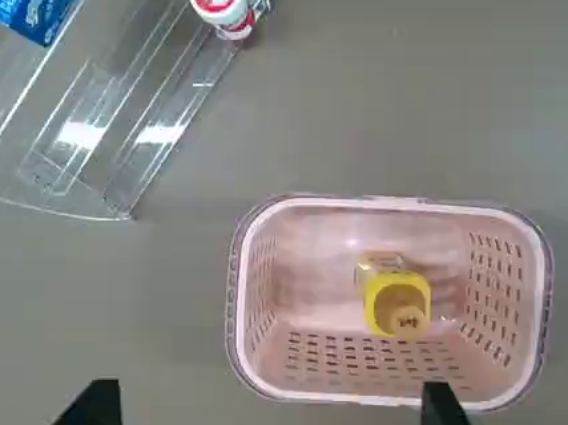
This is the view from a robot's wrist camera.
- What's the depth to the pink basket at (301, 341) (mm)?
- 616mm.
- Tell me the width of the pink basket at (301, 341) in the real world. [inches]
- 7.8in.
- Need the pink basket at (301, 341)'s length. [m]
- 0.300m.
